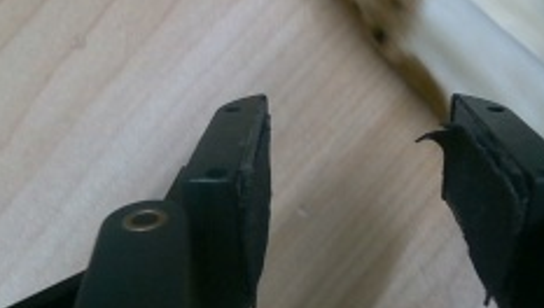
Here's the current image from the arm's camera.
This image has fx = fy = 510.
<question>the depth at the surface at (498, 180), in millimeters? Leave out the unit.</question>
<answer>74</answer>
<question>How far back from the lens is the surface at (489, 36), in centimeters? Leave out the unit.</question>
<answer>10.8</answer>
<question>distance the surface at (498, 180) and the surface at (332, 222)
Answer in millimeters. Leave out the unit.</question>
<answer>54</answer>
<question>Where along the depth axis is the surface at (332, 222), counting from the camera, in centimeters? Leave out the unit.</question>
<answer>12.2</answer>
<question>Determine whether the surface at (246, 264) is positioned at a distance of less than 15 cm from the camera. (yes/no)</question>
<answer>yes</answer>
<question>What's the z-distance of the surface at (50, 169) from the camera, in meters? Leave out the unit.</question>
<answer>0.128</answer>
